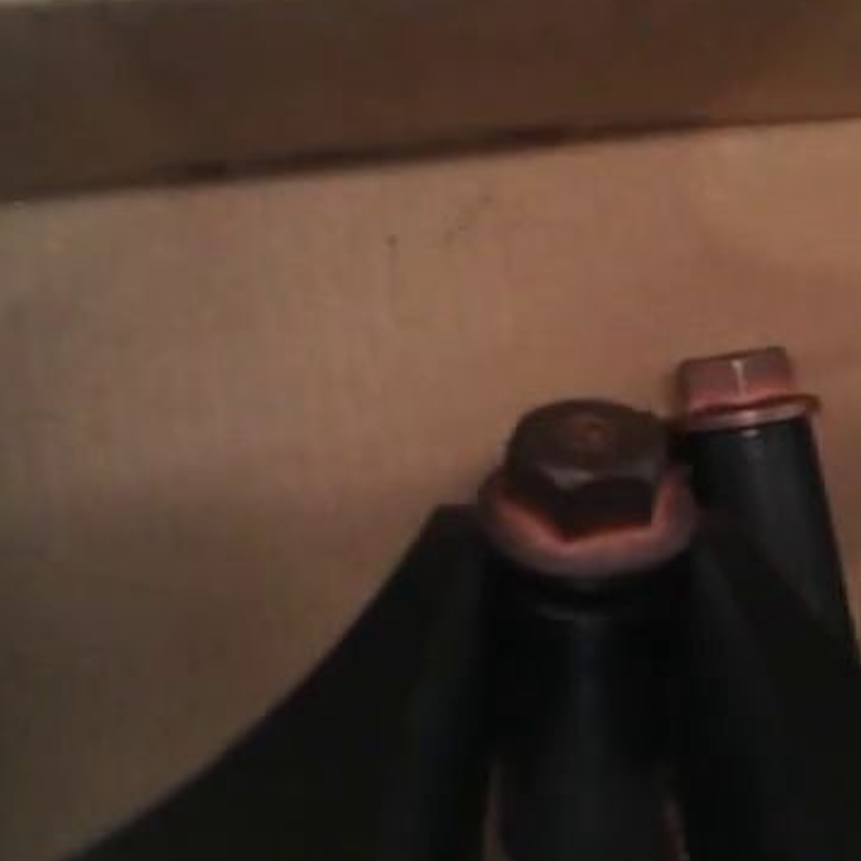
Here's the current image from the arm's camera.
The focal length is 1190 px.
From this photo, how wide is the copper-coloured hex-head bolt at pixel 587,498? Roughly is fine. 0.02 meters
How far back from the lens is the copper-coloured hex-head bolt at pixel 587,498? Roughly is fine. 0.10 meters
